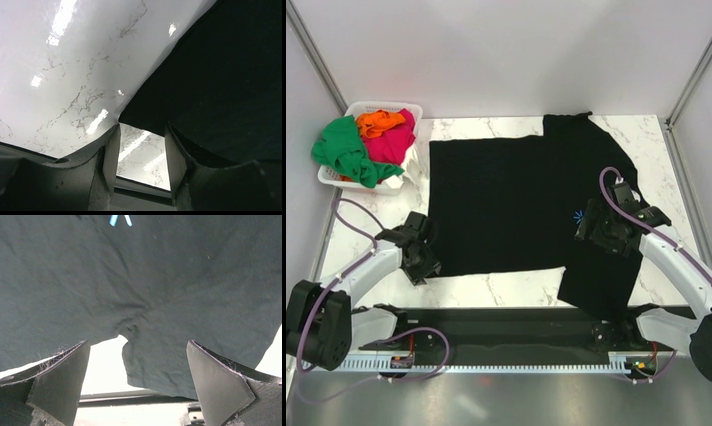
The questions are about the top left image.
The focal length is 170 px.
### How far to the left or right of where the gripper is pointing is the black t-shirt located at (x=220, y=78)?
58 mm right or so.

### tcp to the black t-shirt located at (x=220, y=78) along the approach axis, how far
The black t-shirt located at (x=220, y=78): 14 mm.

